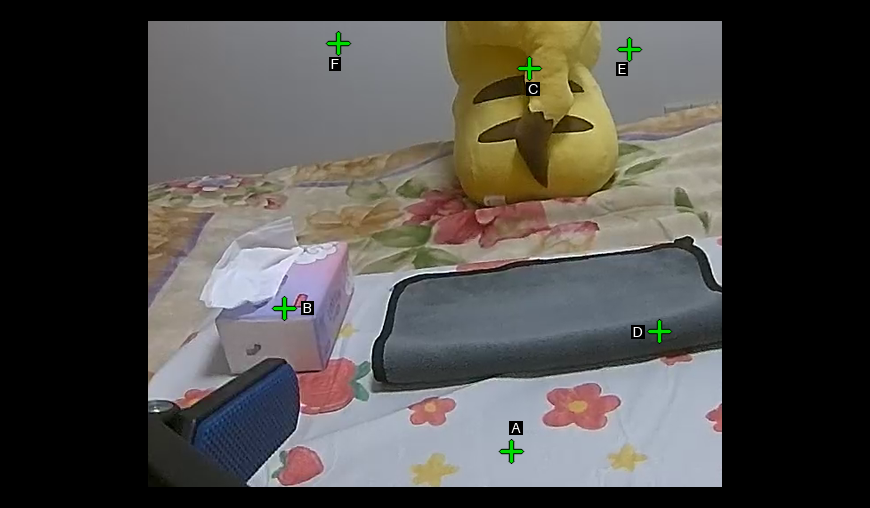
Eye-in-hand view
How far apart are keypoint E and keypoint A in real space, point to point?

That's roughly 164.1 centimeters.

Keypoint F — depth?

It's 183.1 centimeters away.

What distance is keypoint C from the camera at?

About 82.5 centimeters.

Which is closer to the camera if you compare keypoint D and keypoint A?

Keypoint A is in front.

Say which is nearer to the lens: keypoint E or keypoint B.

The nearer one is keypoint B.

